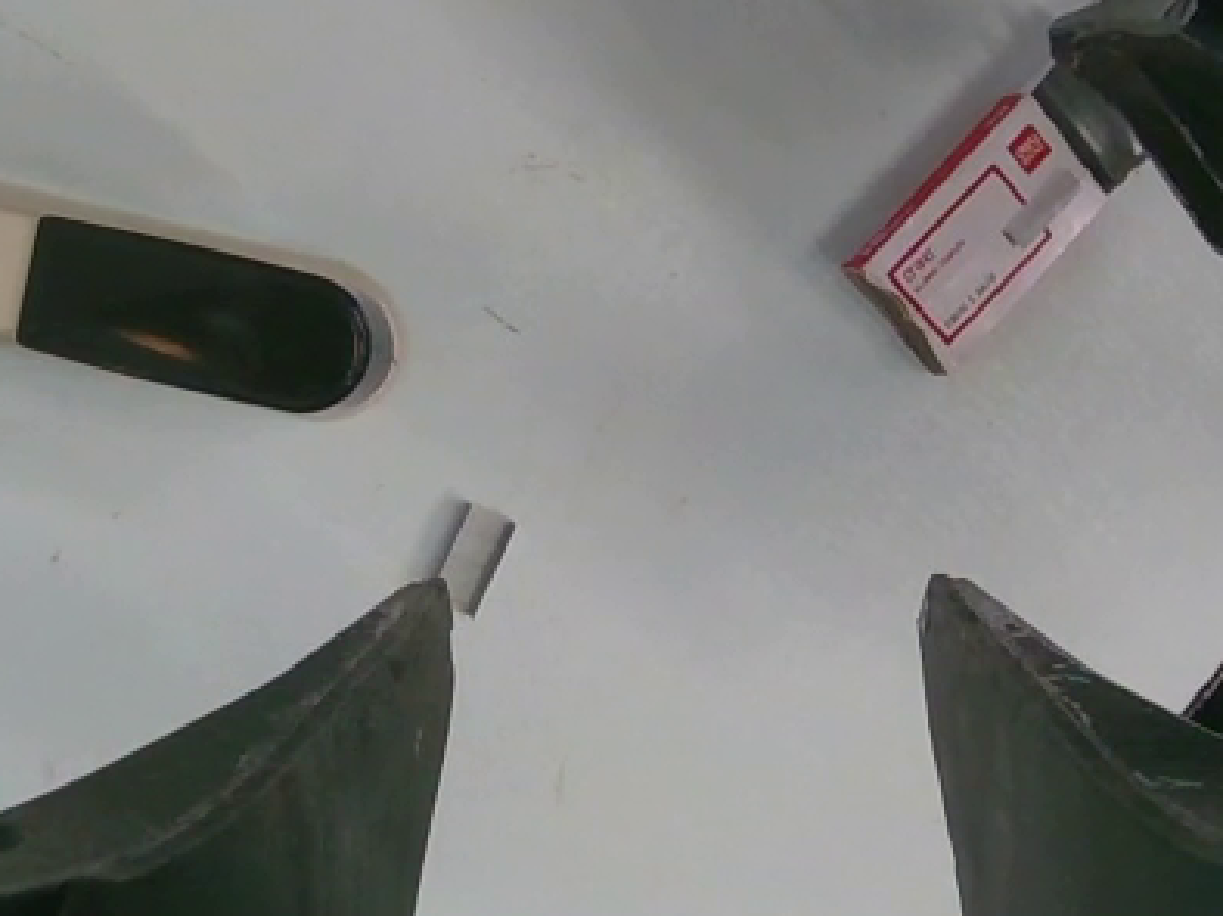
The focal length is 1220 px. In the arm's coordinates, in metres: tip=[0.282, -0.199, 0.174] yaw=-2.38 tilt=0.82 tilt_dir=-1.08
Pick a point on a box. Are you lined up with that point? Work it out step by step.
Box: pixel (1007, 203)
Where the gripper would land, going straight down: (521, 489)
Error right in the picture ~ 0.128 m
Error up in the picture ~ 0.072 m
Picture right, in the arm's axes = (cos(yaw), sin(yaw)) = (cos(-2.38), sin(-2.38)) = (-0.724, -0.690)
Picture up, in the arm's axes = (-sin(yaw), cos(yaw)) = (0.690, -0.724)
Move = error right * picture right + error up * picture up = 0.128 * (-0.724, -0.690) + 0.072 * (0.690, -0.724) = (-0.043, -0.140) m
New position = tip + move = (0.282, -0.199) + (-0.043, -0.140) = (0.239, -0.339) m
Length of the move = sqrt((-0.043)**2 + (-0.140)**2) = 0.146 m
Lined up (within 0.02 m)? 0.146 >= 0.02, so no
